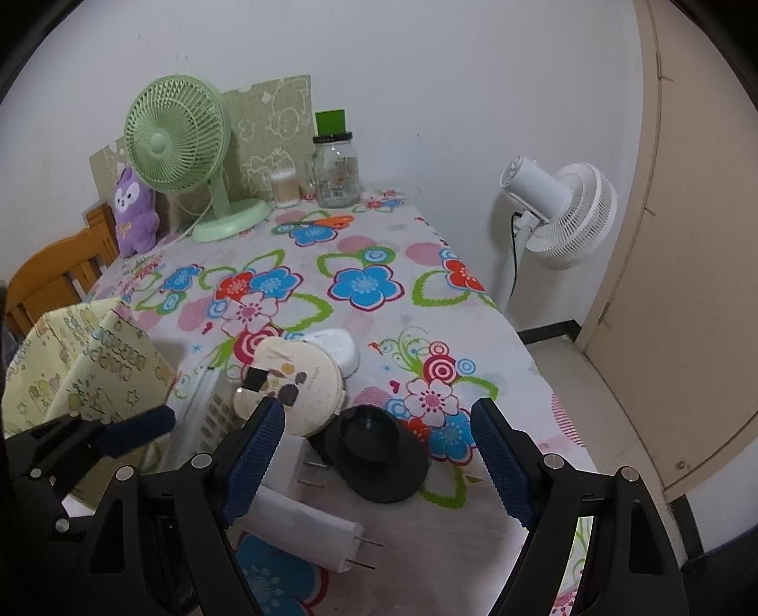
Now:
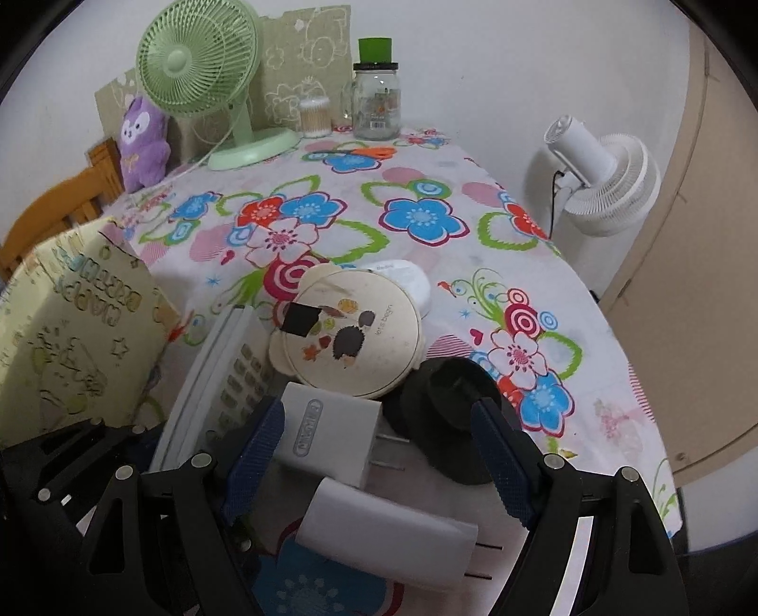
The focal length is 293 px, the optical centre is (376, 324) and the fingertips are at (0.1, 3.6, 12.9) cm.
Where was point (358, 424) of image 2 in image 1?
[288, 453]
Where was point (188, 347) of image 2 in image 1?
[178, 399]
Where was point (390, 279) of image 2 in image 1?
[320, 347]
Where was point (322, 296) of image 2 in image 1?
[270, 361]
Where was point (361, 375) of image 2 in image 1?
[296, 419]
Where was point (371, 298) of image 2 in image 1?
[304, 362]
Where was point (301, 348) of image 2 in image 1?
[255, 400]
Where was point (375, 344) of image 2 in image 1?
[306, 397]
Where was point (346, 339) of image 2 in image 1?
[285, 393]
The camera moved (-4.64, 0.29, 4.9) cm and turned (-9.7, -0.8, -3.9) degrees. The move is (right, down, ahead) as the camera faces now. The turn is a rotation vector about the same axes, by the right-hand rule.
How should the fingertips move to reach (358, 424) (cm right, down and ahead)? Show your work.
Same point in image 1: (288, 453)
Lens distortion: too large to triangulate
Estimated depth ~ 11.7 cm
Right of the camera ~ -0.8 cm
Down from the camera ~ 4.2 cm
Offset = (right, down, depth) - fingertips = (-0.8, 4.2, 11.7) - (0.1, 3.6, 12.9) = (-0.9, 0.6, -1.2) cm
Between the fingers? yes
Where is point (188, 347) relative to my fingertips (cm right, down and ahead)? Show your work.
Same point in image 1: (178, 399)
Lens distortion: too large to triangulate
Estimated depth ~ 17.0 cm
Right of the camera ~ -12.9 cm
Down from the camera ~ 1.5 cm
Offset = (right, down, depth) - fingertips = (-12.9, 1.5, 17.0) - (0.1, 3.6, 12.9) = (-13.0, -2.1, 4.1) cm
Between the fingers? no
